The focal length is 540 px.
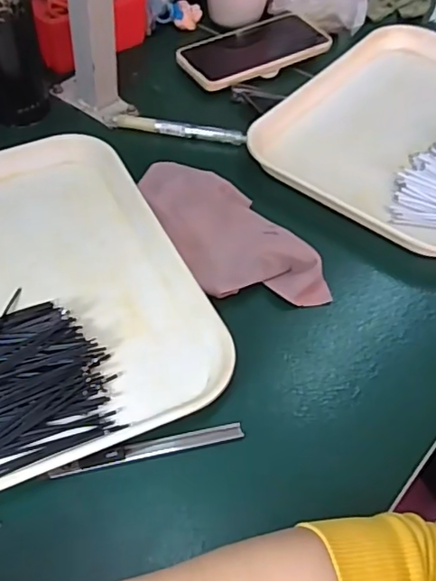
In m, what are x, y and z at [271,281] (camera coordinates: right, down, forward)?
(0.038, -0.004, 0.427)

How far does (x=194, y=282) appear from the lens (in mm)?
405

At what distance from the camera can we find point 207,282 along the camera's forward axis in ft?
1.372

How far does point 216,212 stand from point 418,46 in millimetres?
357

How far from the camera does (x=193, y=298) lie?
0.402 m

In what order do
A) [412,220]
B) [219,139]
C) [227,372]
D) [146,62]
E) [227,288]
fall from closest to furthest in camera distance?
[227,372], [227,288], [412,220], [219,139], [146,62]

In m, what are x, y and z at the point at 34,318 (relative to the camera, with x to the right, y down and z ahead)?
(-0.137, 0.021, 0.381)

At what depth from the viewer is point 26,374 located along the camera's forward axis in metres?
0.345

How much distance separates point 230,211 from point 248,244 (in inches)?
1.58

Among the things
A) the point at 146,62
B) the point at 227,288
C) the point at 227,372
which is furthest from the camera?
the point at 146,62

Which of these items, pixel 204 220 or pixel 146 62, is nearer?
pixel 204 220

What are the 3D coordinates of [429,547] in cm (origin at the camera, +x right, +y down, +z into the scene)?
(9.6, 12.1, 25.6)

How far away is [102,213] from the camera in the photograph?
454mm

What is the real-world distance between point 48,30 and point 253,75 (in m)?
0.224

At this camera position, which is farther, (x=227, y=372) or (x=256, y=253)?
(x=256, y=253)

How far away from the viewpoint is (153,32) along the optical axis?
0.651 metres

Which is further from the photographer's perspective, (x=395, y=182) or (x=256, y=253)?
(x=395, y=182)

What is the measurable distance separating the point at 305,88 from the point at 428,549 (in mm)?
458

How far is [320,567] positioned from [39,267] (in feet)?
0.975

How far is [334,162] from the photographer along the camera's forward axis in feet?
1.710

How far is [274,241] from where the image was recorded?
1.435 feet

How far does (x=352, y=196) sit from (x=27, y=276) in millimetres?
289

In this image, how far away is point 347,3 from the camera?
0.657 metres
